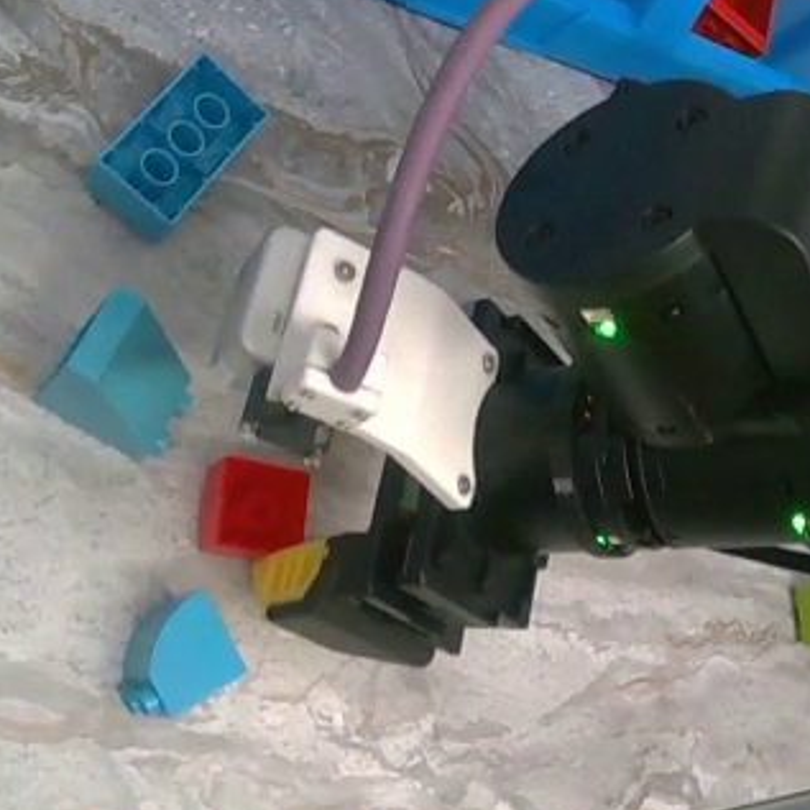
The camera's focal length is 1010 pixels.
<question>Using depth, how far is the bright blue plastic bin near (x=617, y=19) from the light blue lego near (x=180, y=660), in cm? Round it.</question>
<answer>33 cm.</answer>
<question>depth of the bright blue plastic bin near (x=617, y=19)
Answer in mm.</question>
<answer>435 mm.</answer>
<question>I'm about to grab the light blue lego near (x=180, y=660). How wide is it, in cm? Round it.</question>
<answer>4 cm.</answer>
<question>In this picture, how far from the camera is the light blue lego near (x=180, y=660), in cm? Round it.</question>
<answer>32 cm.</answer>
